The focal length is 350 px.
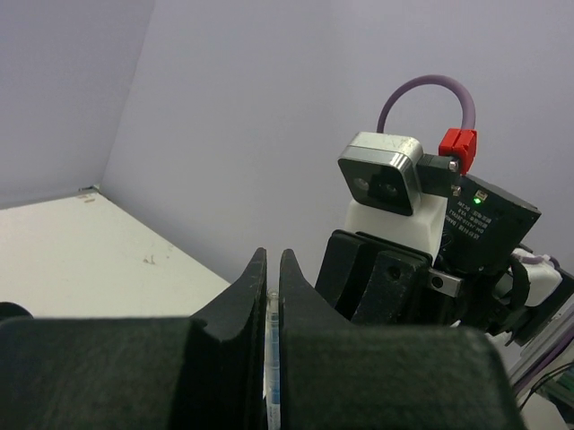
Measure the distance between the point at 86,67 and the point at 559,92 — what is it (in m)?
0.875

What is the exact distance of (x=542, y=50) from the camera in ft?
1.881

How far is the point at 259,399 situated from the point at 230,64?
77.7cm

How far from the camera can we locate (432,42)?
2.040ft

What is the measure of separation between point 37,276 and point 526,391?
0.908 metres

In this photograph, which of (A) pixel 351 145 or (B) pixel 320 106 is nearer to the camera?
(A) pixel 351 145

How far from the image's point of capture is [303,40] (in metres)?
0.692

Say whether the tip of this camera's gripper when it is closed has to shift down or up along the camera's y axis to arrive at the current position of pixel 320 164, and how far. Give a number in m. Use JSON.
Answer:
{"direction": "up", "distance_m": 0.135}

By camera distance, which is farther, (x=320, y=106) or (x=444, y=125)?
(x=320, y=106)

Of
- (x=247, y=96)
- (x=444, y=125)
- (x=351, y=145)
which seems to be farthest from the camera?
(x=247, y=96)

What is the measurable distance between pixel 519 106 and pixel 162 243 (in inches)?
30.18

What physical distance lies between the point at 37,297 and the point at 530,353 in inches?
34.21

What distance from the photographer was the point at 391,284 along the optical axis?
18.3 centimetres

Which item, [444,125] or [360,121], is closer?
[444,125]

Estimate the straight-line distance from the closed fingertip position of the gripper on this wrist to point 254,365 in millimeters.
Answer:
84

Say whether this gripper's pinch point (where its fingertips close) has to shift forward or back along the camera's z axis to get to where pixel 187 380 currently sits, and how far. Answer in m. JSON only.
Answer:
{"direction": "back", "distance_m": 0.112}

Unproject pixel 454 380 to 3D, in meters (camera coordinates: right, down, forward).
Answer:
(0.014, 0.015, 0.031)

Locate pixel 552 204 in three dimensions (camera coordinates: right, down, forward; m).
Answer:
(0.460, -0.023, 0.610)

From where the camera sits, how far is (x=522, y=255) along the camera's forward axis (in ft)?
0.978

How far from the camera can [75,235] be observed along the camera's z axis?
27.20 inches

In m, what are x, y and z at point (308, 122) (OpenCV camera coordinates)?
(0.033, -0.196, 0.719)

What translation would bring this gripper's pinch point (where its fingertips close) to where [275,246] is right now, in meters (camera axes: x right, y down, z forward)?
(-0.030, 0.041, 0.645)

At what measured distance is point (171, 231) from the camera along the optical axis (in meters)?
0.872

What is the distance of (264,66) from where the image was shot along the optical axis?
0.727 meters

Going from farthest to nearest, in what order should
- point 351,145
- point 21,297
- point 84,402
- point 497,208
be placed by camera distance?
point 21,297 > point 497,208 > point 351,145 > point 84,402

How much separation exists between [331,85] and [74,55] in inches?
19.60

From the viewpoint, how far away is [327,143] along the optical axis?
2.347 feet
